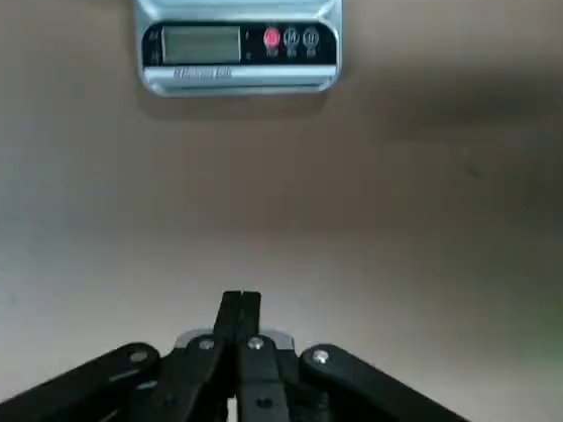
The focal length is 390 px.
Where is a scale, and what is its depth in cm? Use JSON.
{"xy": [238, 15], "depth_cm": 27.9}
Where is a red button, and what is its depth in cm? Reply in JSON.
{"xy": [272, 35], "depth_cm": 28.6}
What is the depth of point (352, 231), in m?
0.34
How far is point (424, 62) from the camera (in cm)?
32.5
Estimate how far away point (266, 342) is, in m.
0.11
